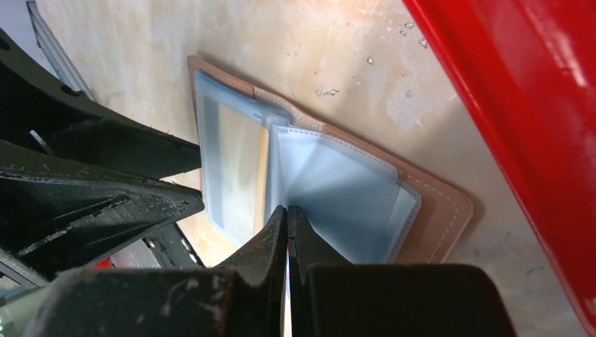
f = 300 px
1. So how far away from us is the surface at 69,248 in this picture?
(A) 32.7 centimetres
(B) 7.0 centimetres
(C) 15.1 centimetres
C
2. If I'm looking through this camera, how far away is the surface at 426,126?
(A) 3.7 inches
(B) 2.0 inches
A
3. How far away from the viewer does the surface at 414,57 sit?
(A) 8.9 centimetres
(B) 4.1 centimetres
A
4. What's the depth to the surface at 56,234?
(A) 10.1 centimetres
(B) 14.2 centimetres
B
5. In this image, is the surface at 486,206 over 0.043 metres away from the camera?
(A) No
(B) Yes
B
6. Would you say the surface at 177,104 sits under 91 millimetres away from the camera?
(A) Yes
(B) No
B
